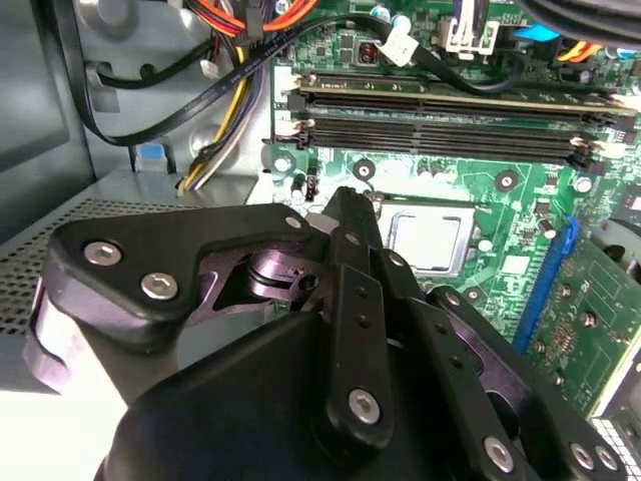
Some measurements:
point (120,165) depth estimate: 22.9 cm
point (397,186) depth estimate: 21.5 cm
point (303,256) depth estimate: 11.3 cm
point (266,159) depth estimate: 22.3 cm
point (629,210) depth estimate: 21.0 cm
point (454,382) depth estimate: 7.7 cm
